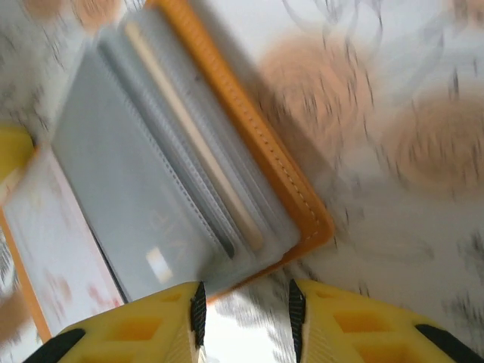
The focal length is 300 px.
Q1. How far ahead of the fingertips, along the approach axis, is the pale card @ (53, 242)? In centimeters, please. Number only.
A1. 4.8

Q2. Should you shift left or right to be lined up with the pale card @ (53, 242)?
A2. left

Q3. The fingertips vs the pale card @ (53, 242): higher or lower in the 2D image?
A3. lower

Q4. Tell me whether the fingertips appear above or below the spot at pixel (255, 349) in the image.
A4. above

